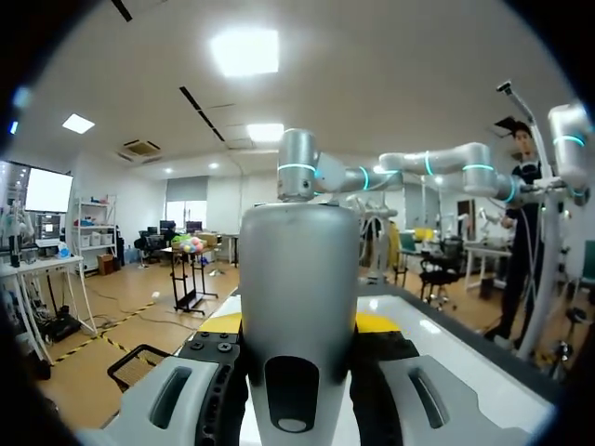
**Question:** From the camera's point of view, is pixel x=314, y=109 more than 6 meters away? Write 1 for yes and 0 for no.
**Answer:** 0

**Question:** I need to know: is pixel x=446, y=155 nearer the camera than the probe seen at x=300, y=279 is? Write 1 for yes and 0 for no.
**Answer:** 0

**Question:** distance from camera to pixel x=461, y=304? Reply in plain English.
**Answer:** 1.90 meters, roughly.

**Question:** distance from camera to pixel x=165, y=137? Reply in plain English.
**Answer:** Around 2.62 meters.

**Question:** I want to know how far pixel x=460, y=227 is from the camera. Reply in plain English.
**Answer:** I'd estimate 4.05 meters.

**Question:** If you measured straight from the probe seen at x=300, y=279 to pixel x=165, y=137 with a ruler, what would you get? Reply in plain English.
**Answer:** About 3.93 meters.

**Question:** What's the camera depth reading for pixel x=227, y=203? Reply in plain English.
**Answer:** It's 4.77 meters away.

